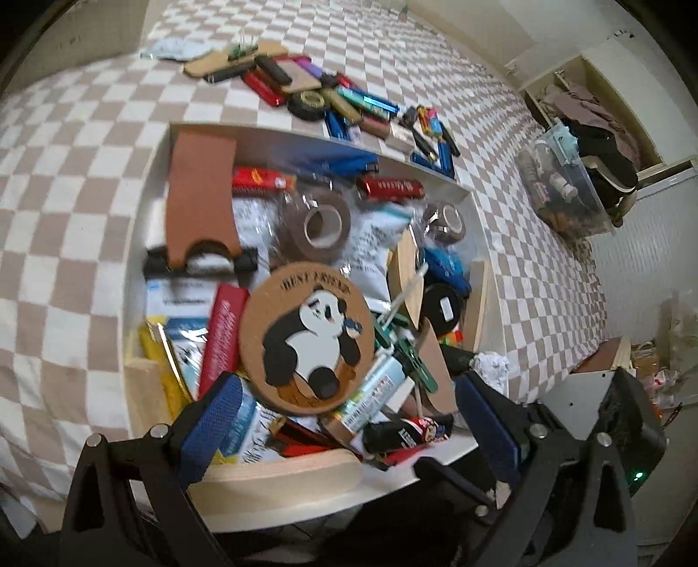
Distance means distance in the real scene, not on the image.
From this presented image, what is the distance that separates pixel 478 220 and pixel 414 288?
0.13 metres

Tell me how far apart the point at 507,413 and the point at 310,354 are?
11.8 centimetres

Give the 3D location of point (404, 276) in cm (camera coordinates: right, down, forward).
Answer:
(4.8, -1.9, 22.2)

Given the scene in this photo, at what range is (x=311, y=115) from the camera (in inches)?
9.92

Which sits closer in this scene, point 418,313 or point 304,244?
point 304,244

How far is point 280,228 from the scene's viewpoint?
170mm

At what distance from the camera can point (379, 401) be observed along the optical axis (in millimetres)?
178

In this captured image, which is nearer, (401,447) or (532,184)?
(401,447)

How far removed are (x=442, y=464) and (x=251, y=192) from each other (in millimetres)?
219

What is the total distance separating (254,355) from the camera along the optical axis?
14.3 centimetres

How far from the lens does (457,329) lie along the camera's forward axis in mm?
277

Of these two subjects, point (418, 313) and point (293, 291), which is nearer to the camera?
point (293, 291)

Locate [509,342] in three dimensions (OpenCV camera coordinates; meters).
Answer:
(0.229, 0.061, 0.325)

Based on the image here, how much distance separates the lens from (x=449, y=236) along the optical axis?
9.70 inches

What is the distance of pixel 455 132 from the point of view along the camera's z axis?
0.43 metres

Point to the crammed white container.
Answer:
[476, 205]

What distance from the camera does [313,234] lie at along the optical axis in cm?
17.5

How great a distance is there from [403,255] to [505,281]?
243 millimetres
